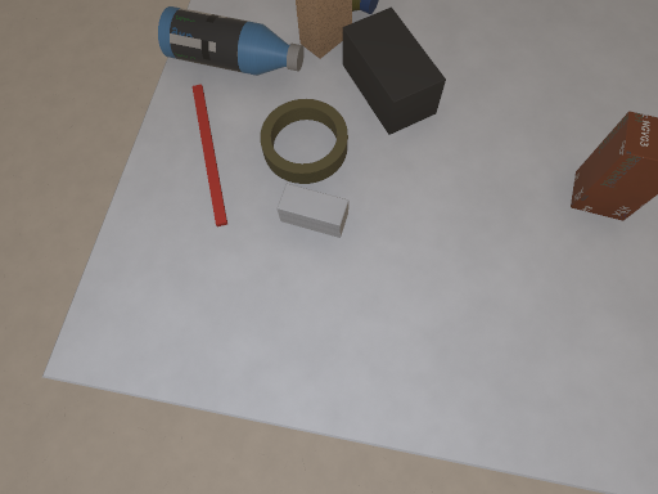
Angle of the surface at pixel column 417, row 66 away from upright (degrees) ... 90
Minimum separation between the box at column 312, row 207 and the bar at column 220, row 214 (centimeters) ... 5.9
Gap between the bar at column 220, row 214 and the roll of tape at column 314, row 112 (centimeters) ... 5.6
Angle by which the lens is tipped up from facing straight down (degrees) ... 21
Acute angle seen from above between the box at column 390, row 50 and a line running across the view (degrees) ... 63
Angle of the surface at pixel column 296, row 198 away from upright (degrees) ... 90
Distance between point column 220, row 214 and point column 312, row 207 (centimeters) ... 10.9
